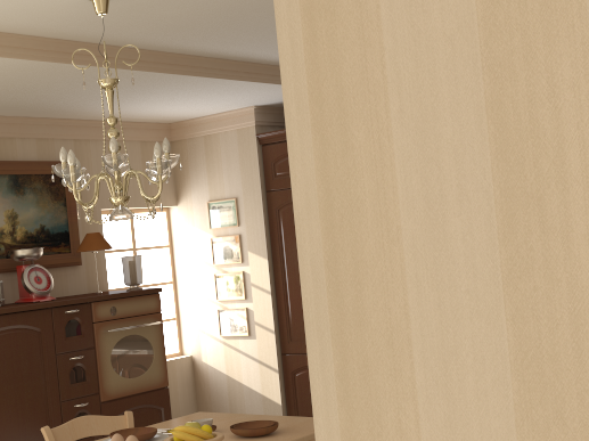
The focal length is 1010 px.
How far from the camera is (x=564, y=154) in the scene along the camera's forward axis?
56.4 inches

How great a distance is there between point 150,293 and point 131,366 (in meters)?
0.48

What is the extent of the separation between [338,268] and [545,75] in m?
0.44

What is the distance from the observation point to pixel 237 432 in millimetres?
4110

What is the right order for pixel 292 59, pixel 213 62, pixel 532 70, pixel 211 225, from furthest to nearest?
pixel 211 225
pixel 213 62
pixel 292 59
pixel 532 70

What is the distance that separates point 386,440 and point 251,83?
14.7 feet

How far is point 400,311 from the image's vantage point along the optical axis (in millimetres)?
1592

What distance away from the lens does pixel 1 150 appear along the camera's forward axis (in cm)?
612

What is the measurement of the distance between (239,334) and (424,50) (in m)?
5.64

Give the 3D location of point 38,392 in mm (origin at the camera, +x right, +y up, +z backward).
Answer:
(-1446, -972, -5578)

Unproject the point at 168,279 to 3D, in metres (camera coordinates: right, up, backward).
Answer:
(-0.93, -0.44, -7.41)

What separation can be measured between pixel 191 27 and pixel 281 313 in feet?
8.76

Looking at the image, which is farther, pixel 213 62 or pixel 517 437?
pixel 213 62

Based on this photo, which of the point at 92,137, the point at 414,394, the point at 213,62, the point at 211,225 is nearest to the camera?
the point at 414,394

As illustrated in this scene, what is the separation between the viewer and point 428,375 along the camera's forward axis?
1.57 metres

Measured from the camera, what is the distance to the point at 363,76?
1615mm

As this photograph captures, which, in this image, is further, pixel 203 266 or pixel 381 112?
pixel 203 266

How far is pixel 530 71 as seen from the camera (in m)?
1.46

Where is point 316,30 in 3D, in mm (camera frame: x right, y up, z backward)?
(34, 309, -1664)

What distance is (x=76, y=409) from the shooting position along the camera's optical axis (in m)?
5.79

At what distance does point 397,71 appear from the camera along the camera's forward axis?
5.18 feet

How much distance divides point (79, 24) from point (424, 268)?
320cm

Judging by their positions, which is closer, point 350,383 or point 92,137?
point 350,383
